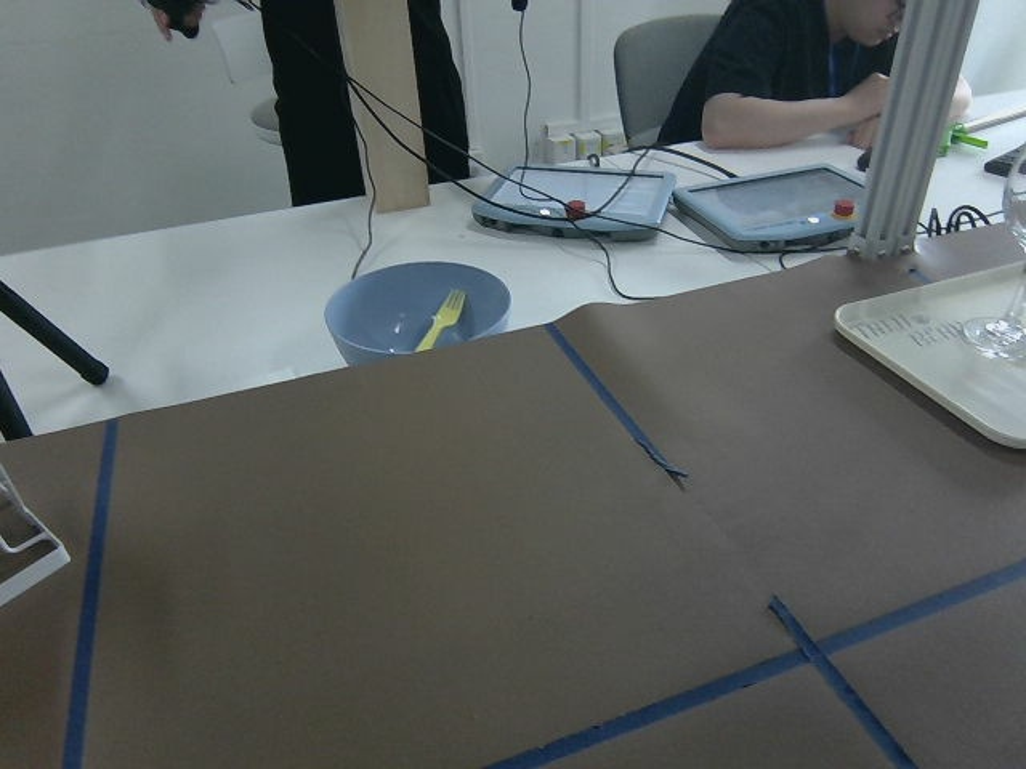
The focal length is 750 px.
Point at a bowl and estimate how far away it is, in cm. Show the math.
Location: (379, 316)
Edges: (328, 325), (505, 288)
Apparent size = sqrt((505 - 328)**2 + (325 - 288)**2) = 181 px
Real size ~ 19.2 cm
Depth = focal length * real size / apparent size = 750 * 19.2 / 181 = 79.6 cm
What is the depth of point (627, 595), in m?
0.462
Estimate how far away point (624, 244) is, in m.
1.098
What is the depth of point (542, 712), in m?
0.402
